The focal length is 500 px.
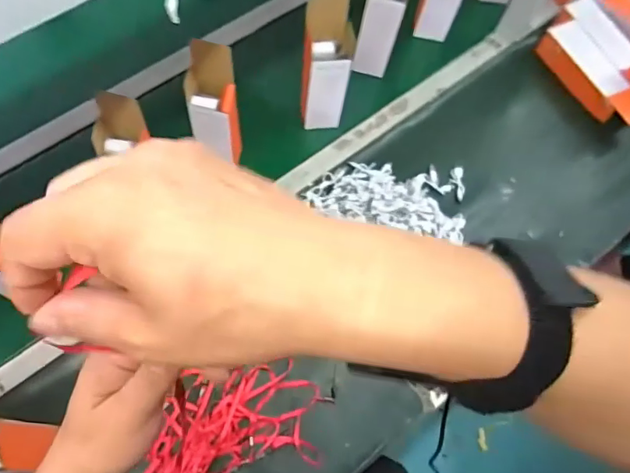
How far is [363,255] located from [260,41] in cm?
82.4

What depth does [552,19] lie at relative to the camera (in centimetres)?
104.0

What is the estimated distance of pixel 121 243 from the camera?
0.156 metres

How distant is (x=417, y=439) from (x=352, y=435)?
761 mm

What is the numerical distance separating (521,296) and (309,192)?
0.687 m

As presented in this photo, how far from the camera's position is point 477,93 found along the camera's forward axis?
992mm

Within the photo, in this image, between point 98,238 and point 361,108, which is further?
point 361,108

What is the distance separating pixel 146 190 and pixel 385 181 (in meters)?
0.741

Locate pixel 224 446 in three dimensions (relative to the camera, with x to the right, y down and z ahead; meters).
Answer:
(-0.129, 0.299, 0.689)

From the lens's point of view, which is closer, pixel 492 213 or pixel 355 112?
pixel 492 213

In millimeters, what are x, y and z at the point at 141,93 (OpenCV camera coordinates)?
(-320, -260, 896)

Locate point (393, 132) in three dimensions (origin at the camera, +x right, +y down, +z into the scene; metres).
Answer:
(0.140, -0.190, 0.929)

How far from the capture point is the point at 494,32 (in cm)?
103.8

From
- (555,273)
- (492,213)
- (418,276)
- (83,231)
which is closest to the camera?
(83,231)

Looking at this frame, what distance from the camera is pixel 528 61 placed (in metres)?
1.046

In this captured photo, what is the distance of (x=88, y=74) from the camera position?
3.320ft

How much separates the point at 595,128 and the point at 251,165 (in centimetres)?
65.5

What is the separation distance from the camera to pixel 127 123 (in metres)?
0.669

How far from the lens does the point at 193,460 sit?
0.677 m

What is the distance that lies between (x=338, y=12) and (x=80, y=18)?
0.528 m

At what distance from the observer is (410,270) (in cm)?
18.3

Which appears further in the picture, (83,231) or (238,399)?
(238,399)

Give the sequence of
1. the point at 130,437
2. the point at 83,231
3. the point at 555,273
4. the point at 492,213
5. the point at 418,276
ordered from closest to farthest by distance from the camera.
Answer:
1. the point at 83,231
2. the point at 418,276
3. the point at 555,273
4. the point at 130,437
5. the point at 492,213
